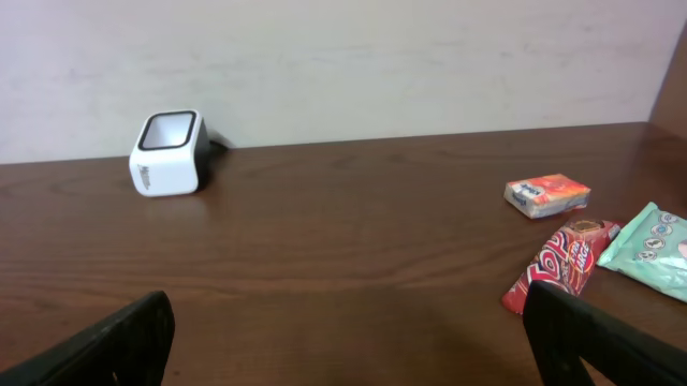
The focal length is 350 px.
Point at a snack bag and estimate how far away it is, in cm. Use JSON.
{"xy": [561, 266], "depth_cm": 30.5}
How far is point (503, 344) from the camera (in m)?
0.261
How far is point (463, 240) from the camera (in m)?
0.366
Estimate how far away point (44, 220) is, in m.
0.448
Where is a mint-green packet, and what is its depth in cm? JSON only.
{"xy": [645, 253], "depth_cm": 30.1}
